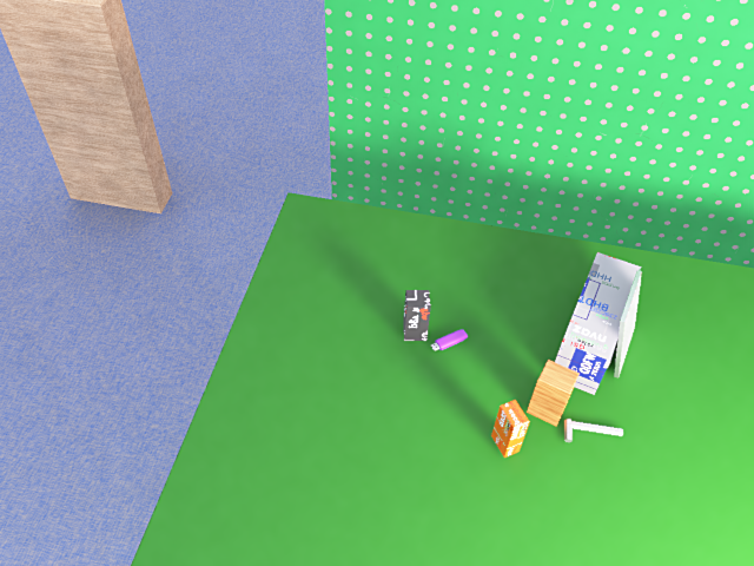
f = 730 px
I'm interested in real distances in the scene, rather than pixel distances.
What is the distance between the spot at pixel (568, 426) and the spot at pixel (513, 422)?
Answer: 90 millimetres
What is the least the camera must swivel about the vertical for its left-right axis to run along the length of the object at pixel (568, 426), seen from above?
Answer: 9 deg
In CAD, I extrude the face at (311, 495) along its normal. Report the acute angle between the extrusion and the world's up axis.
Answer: 0 deg
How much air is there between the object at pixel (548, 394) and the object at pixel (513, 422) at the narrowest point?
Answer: 31 millimetres
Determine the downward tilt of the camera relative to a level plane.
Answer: 50 deg
